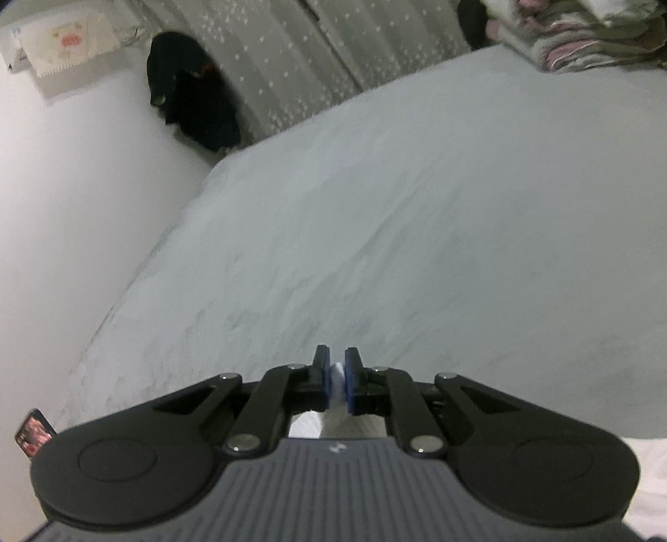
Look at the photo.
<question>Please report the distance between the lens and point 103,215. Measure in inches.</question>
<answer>57.5</answer>
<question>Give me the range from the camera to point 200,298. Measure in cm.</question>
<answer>48.7</answer>
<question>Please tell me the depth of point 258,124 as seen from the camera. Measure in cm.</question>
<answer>218.4</answer>
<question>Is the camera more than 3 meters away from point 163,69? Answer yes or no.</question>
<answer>no</answer>
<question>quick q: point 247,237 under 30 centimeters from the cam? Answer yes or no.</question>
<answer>no</answer>
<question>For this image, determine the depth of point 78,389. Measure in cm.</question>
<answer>55.0</answer>
